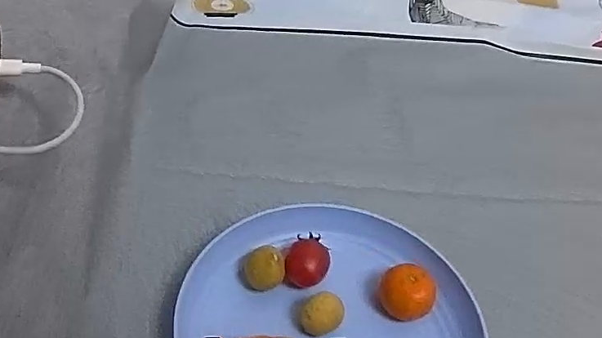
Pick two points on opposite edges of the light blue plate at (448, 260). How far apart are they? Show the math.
Actual size ≈ 19.8 cm
Edges: (183, 279), (481, 313)
Apparent size = √((481 - 183)² + (313 - 279)²) = 300 px
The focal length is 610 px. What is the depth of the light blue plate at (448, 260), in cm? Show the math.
Depth = focal length · actual size / apparent size = 610 · 19.8 / 300 = 40.3 cm
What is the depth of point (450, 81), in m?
0.587
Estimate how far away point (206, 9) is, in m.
0.618
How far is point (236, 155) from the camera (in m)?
0.485
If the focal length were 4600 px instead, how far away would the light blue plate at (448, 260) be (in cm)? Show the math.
Depth = focal length · actual size / apparent size = 4600 · 19.8 / 300 = 303.6 cm
